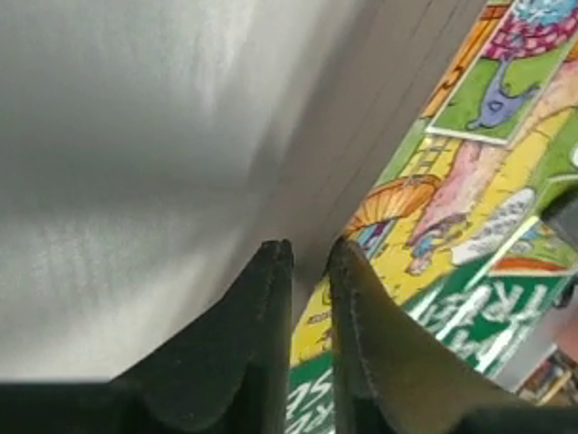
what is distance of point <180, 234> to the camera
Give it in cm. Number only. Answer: 14
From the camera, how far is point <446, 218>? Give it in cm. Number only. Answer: 17
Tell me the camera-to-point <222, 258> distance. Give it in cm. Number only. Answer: 16
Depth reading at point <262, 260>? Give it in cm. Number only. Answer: 13
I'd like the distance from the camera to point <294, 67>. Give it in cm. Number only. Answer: 13
